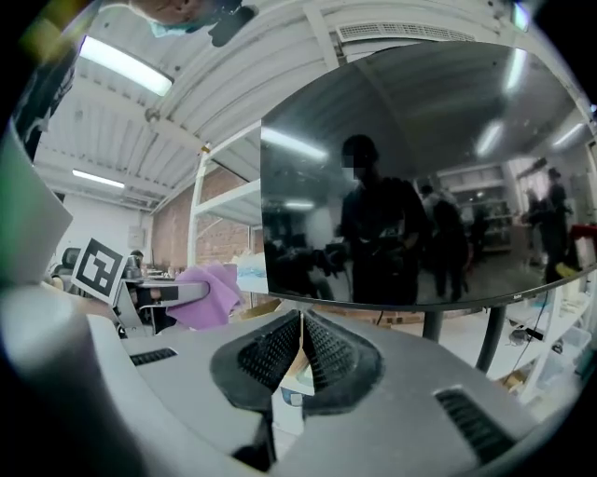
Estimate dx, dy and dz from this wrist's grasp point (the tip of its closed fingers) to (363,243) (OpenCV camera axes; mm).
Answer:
(134, -48, 167)

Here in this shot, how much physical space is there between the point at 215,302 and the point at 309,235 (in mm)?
247

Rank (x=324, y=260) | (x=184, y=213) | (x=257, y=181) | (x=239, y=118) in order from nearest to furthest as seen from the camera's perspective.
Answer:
(x=324, y=260), (x=257, y=181), (x=239, y=118), (x=184, y=213)

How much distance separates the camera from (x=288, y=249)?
390mm

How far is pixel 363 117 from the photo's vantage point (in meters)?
0.259

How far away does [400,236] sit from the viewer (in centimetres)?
23.1

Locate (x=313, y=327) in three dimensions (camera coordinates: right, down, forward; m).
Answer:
(0.009, 0.062, 0.092)

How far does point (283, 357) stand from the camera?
0.083m

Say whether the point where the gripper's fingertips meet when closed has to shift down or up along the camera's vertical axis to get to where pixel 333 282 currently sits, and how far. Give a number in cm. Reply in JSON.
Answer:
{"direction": "down", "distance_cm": 4.2}

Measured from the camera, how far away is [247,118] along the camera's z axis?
1.425 m

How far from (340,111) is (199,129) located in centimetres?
223.6

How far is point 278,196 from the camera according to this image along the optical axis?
0.414 metres

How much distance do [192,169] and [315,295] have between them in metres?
3.158

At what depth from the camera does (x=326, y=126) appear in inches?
12.43

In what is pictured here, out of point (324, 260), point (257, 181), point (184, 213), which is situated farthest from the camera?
point (184, 213)

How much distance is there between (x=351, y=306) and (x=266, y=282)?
32.8 cm

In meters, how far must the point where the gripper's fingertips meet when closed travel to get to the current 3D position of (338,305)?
0.236

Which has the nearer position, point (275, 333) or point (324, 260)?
point (275, 333)

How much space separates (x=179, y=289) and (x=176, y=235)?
2973 mm

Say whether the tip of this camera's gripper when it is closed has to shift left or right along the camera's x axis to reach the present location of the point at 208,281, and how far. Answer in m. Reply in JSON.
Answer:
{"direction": "left", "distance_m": 0.145}

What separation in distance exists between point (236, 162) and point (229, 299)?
1.089 m

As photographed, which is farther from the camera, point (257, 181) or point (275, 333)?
point (257, 181)

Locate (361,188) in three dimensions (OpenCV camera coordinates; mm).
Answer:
(127, -110, 273)

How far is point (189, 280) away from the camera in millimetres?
194

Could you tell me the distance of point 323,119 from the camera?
320mm

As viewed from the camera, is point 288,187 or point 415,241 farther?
point 288,187

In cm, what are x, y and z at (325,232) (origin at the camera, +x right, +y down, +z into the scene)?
(5.6, -2.0, 32.5)
